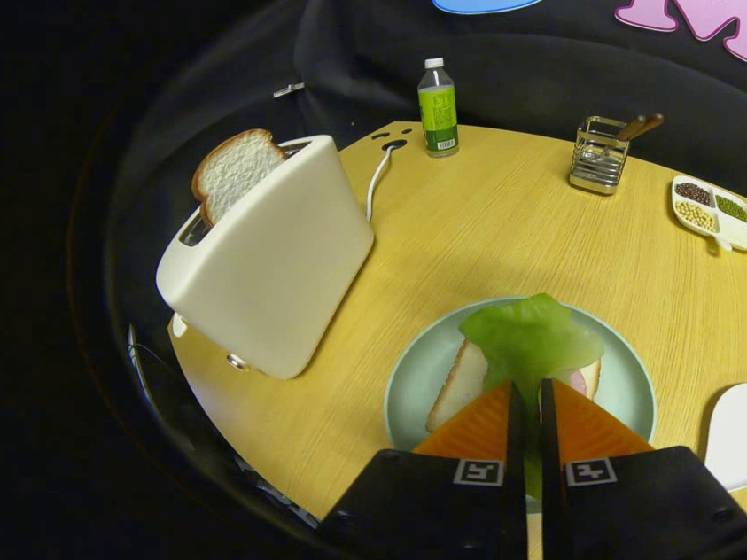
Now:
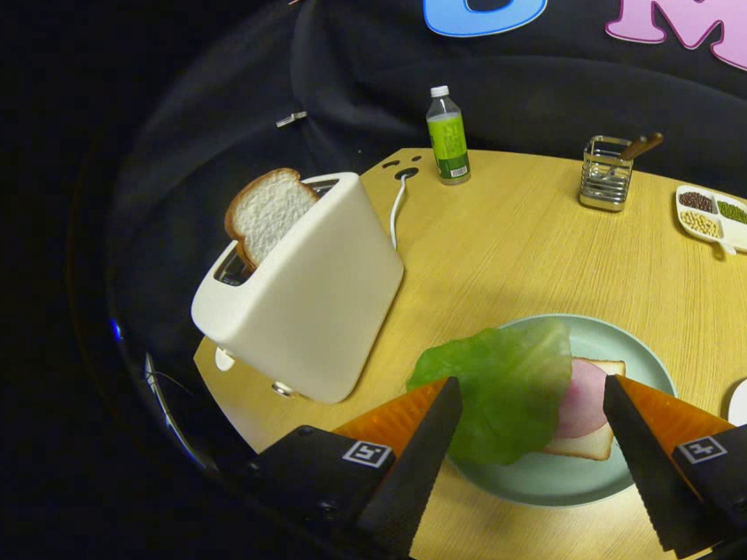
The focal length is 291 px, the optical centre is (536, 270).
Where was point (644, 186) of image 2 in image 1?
[639, 172]
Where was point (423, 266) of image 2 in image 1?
[394, 238]
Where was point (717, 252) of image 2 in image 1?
[711, 247]
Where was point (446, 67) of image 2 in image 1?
[446, 43]
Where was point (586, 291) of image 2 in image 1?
[565, 275]
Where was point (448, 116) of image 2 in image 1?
[440, 88]
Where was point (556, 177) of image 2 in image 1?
[548, 156]
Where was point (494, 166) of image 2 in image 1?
[485, 142]
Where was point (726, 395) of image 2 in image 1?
[709, 402]
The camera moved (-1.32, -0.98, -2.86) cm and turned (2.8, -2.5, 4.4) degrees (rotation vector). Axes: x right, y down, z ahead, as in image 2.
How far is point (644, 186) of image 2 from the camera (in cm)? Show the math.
In image 1: (639, 172)
Lens distortion: too large to triangulate
Estimated depth ≈ 52.7 cm
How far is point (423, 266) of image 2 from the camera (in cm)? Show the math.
In image 1: (394, 238)
Lens distortion: too large to triangulate
Estimated depth ≈ 37.0 cm
